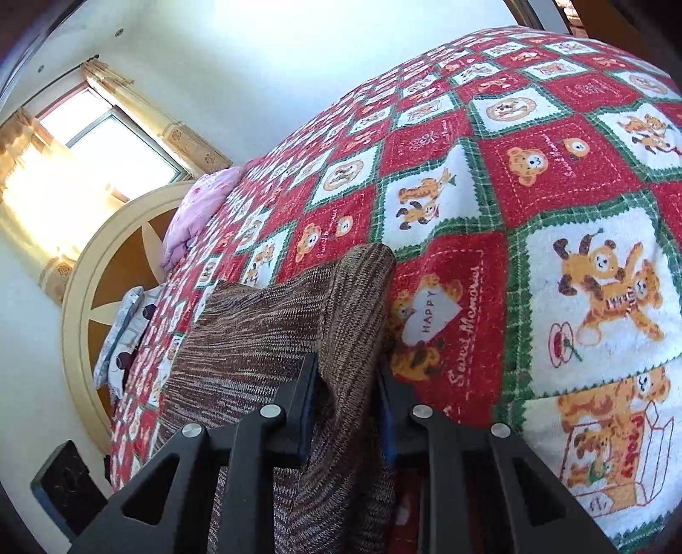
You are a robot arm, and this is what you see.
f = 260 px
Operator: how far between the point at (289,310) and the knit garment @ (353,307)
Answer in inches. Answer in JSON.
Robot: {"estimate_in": 1.8}
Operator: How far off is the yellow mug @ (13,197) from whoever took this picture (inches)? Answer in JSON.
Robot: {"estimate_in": null}
